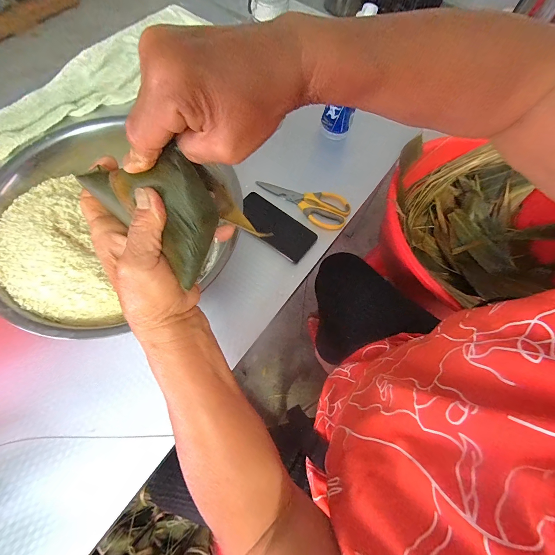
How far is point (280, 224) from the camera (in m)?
0.534
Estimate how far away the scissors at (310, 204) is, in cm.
58.2
